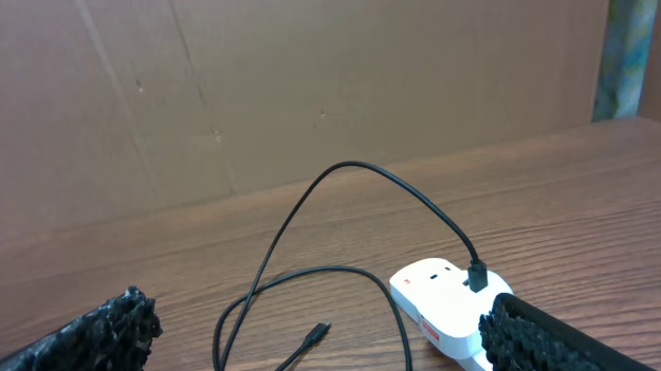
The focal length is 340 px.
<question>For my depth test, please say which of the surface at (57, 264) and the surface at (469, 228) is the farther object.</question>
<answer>Between the surface at (57, 264) and the surface at (469, 228), the object deeper in the scene is the surface at (57, 264).</answer>
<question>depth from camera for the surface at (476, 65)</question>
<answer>The camera sees the surface at (476, 65) at a depth of 22.2in.</answer>
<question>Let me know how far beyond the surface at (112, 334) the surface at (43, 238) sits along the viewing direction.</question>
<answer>With the surface at (112, 334) set to zero depth, the surface at (43, 238) sits at 22.3in.</answer>
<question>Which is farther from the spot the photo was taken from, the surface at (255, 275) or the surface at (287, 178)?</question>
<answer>Seen from the camera, of the surface at (255, 275) and the surface at (287, 178) the further one is the surface at (287, 178).</answer>
